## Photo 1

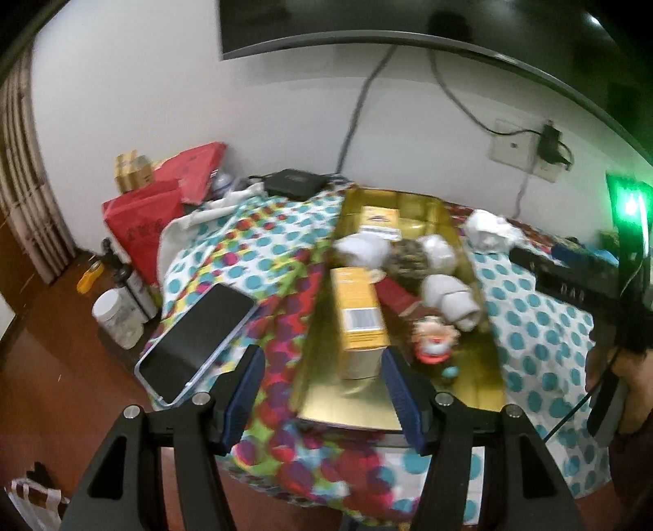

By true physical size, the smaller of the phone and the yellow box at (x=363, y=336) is the yellow box.
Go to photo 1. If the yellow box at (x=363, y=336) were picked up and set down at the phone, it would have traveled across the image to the left.
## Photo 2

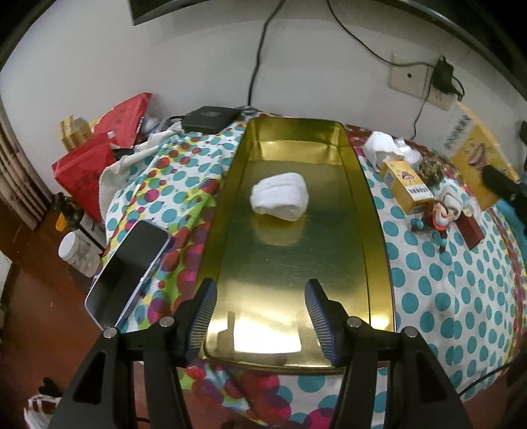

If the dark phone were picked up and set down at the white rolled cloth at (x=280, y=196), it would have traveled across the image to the right.
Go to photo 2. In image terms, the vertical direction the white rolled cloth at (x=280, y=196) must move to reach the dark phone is down.
